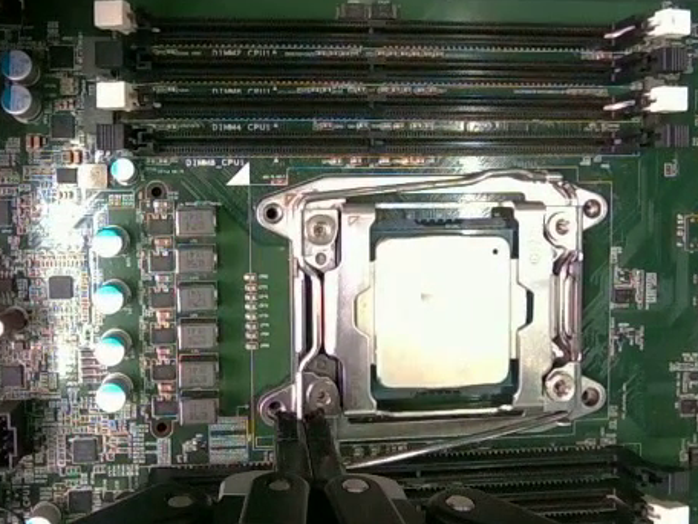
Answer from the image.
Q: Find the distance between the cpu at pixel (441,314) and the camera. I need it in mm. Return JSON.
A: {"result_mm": 170}
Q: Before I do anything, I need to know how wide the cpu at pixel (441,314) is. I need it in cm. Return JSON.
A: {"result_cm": 4.0}
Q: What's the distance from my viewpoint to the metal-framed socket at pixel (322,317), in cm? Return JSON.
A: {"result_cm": 17.1}
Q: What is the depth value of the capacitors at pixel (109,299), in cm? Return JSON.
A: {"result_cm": 16.3}
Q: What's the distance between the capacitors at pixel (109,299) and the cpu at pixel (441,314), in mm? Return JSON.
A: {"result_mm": 92}
